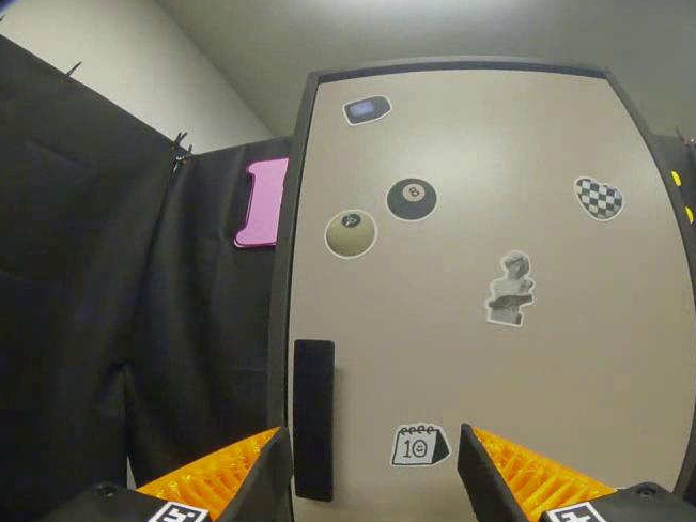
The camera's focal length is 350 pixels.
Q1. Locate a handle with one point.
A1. <314, 419>

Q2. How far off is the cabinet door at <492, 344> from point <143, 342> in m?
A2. 0.953

